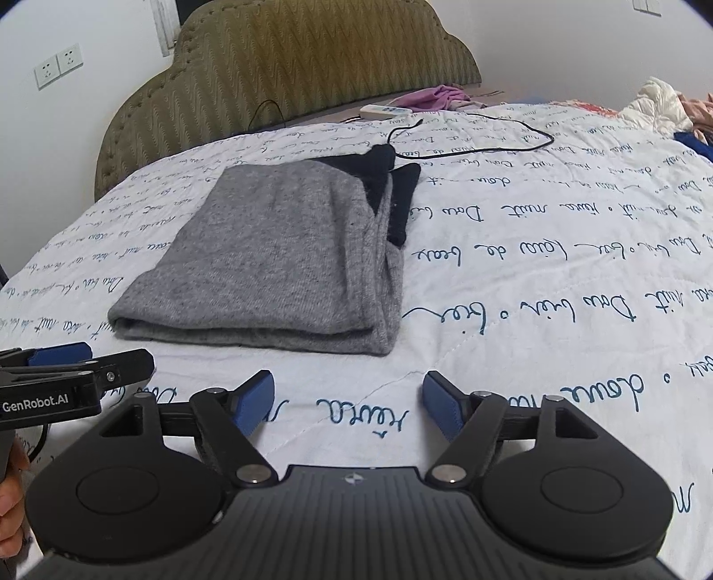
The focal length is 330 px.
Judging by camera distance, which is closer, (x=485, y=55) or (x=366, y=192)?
(x=366, y=192)

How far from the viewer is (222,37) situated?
796mm

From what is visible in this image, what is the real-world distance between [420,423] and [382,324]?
5.8cm

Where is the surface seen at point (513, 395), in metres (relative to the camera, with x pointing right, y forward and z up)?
(0.076, 0.138, -0.046)

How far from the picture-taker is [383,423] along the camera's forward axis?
0.142m

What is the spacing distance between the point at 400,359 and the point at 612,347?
0.122m

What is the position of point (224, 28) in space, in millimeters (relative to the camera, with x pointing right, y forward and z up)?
(-434, 784, 915)

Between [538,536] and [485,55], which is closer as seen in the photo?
[538,536]

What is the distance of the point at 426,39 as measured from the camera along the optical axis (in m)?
1.309

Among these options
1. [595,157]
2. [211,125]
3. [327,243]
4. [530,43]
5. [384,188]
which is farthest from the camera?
[530,43]

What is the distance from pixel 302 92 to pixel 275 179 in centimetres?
105.5

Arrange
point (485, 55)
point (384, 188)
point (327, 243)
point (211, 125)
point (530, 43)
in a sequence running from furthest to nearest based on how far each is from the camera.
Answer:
point (485, 55)
point (530, 43)
point (211, 125)
point (384, 188)
point (327, 243)

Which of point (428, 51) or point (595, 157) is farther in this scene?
point (428, 51)

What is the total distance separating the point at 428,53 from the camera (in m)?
1.361

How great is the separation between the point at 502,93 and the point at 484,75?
2.063 feet

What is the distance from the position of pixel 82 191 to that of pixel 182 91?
1.503ft

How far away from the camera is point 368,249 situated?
7.53 inches

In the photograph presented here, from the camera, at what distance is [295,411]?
0.154 metres

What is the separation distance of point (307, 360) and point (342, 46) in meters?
1.403

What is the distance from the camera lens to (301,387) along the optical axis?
166mm

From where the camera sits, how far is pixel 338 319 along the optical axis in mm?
175

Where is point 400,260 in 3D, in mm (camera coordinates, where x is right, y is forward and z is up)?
(33, 224, 26)

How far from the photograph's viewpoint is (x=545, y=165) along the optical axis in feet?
1.129
